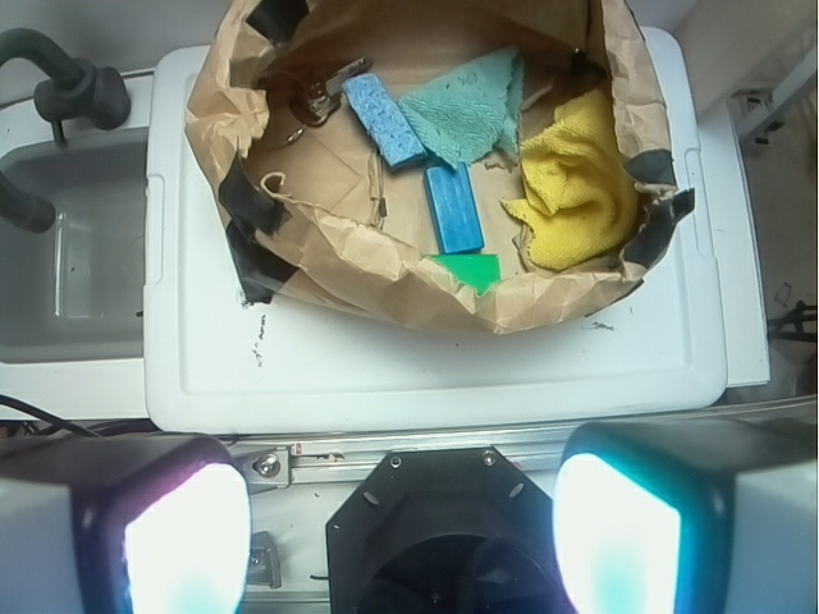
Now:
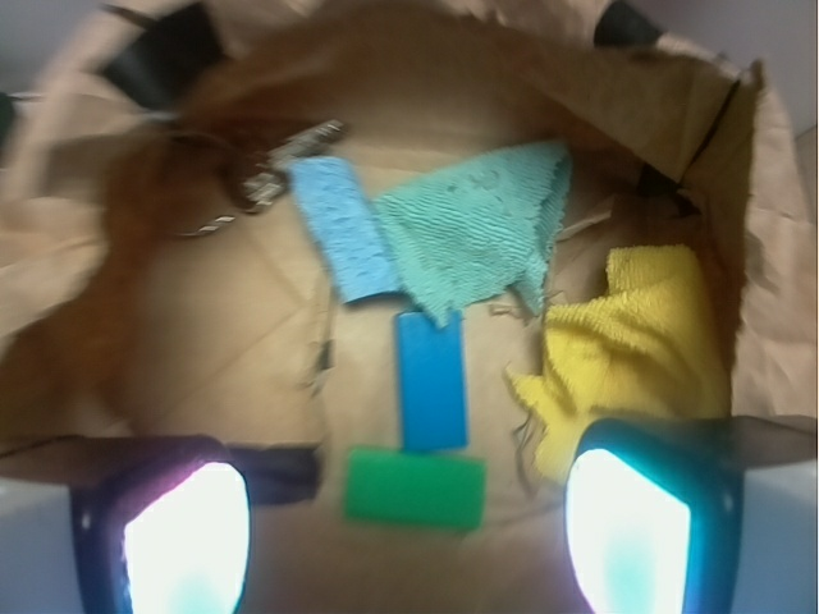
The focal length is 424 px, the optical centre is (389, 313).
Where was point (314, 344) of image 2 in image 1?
[374, 199]
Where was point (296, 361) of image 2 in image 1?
[364, 211]
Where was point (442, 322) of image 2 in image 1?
[454, 166]
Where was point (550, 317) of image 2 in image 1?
[522, 150]
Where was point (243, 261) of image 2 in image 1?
[318, 156]
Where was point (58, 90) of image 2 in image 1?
[234, 34]
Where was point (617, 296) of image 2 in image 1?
[559, 125]
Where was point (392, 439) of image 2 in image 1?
[434, 253]
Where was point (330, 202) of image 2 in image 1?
[370, 106]
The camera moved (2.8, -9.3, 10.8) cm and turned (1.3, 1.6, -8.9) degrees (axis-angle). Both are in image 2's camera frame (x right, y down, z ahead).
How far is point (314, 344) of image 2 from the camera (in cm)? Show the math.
In image 1: (374, 199)
Lens distortion: small
Corrected for the turn = (374, 199) rotated by (-1.3, -1.6, 8.9) degrees = (379, 207)
Shift in y = 207 − 344 = -137 px
Pixels from centre = 207 − 313 = -106 px
Depth = (focal length × move down − pixels from centre × move ahead) / shift = (424 × (-9.3) − (-106) × 10.8) / (-137) = (-3943.2 − (-1144.8)) / (-137) = -2798.4 / (-137) = 20.4 cm
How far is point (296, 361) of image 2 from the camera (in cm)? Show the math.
In image 1: (364, 211)
Lens distortion: small
Corrected for the turn = (364, 211) rotated by (-1.3, -1.6, 8.9) degrees = (368, 217)
Shift in y = 217 − 361 = -144 px
Pixels from centre = 217 − 313 = -96 px
Depth = (focal length × move down − pixels from centre × move ahead) / shift = (424 × (-9.3) − (-96) × 10.8) / (-144) = (-3943.2 − (-1036.8)) / (-144) = -2906.4 / (-144) = 20.2 cm
